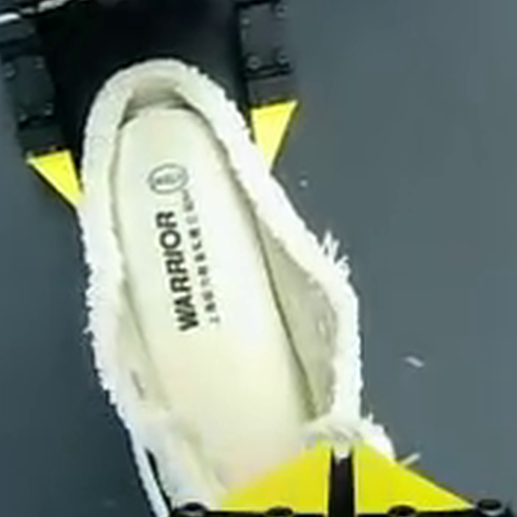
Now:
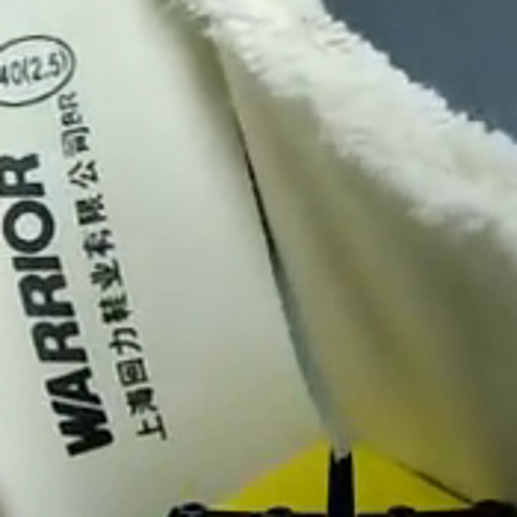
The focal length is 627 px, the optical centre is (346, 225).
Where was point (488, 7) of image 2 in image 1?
[356, 140]
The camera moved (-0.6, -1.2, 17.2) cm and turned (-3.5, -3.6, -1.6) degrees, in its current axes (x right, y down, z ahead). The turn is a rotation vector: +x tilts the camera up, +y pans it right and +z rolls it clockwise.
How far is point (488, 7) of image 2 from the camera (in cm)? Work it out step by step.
Same point in image 1: (356, 140)
Lens distortion: too large to triangulate
Estimated depth ≈ 12.9 cm
